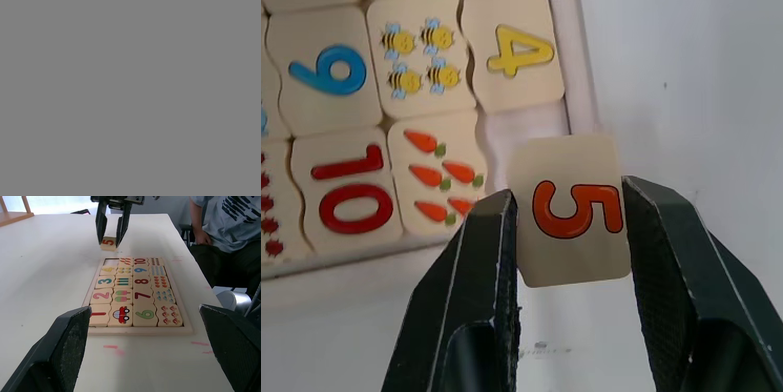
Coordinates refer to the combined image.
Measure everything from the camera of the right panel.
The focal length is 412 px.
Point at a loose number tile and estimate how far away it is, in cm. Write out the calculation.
Position in the image: (574, 209)
Edges: (560, 137), (576, 283)
Apparent size = sqrt((576 - 560)^2 + (283 - 137)^2) = 147 px
Physical size: about 3.5 cm
Depth = focal length * physical size / apparent size = 412 * 3.5 / 147 = 9.8 cm
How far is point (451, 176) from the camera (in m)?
0.127
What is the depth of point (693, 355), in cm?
6.3
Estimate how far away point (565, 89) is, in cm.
13.1
